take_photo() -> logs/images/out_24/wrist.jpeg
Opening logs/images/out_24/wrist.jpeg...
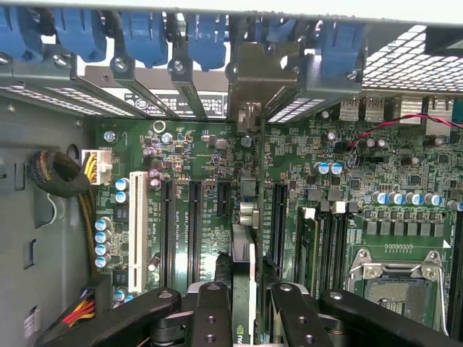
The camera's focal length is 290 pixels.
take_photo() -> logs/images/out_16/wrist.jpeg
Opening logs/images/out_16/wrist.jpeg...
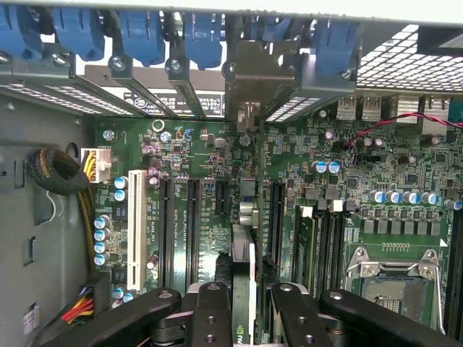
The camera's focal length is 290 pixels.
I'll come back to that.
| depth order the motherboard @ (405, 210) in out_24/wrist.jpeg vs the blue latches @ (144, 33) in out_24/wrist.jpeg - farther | motherboard |
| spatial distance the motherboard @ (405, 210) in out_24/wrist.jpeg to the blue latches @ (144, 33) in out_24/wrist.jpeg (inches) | 8.6 |
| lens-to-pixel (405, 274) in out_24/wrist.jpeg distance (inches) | 8.6 |
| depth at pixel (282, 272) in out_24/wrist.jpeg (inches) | 8.5 |
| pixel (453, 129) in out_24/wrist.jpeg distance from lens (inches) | 8.4 |
